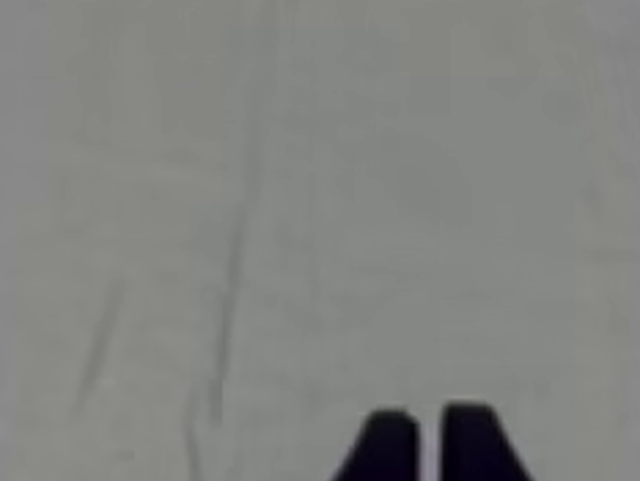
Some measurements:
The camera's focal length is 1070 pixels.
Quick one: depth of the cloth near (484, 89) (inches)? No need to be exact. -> The cloth near (484, 89) appears at a camera distance of 16 inches.
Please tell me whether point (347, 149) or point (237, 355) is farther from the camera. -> Between point (237, 355) and point (347, 149), the one that lies farther from the camera is point (347, 149).
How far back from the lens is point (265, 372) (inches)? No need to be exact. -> The depth of point (265, 372) is 12 inches.
